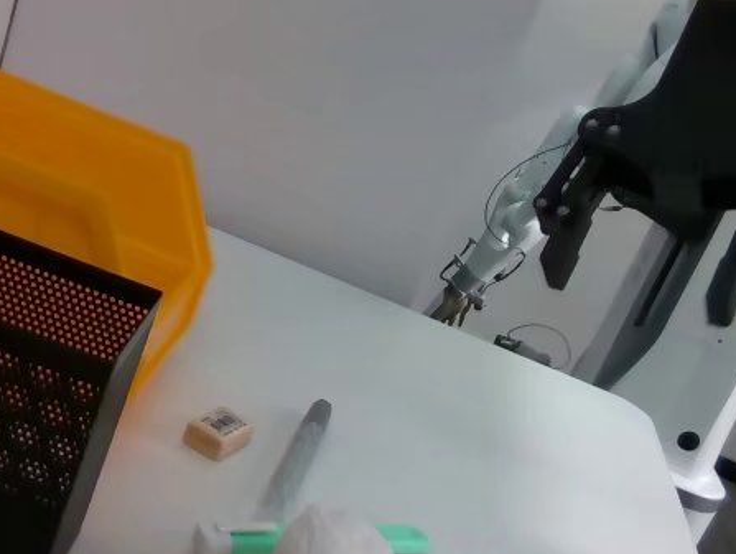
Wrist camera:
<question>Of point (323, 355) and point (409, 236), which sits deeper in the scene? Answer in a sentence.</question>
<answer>The farther one is point (409, 236).</answer>
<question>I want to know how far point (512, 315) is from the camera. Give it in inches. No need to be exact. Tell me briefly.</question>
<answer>Roughly 99 in.</answer>
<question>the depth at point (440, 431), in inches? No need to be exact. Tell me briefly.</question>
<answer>25 in from the camera.</answer>
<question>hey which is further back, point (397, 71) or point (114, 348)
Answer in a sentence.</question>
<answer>The farther one is point (397, 71).</answer>
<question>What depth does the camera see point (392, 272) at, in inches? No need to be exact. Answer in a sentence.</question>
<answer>Point (392, 272) sits about 34 in away.</answer>
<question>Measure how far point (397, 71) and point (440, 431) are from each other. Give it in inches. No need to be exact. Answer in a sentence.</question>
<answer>I get 13 in.</answer>
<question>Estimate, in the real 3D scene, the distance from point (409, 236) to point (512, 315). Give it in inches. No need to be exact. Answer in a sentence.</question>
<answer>They're about 67 in apart.</answer>
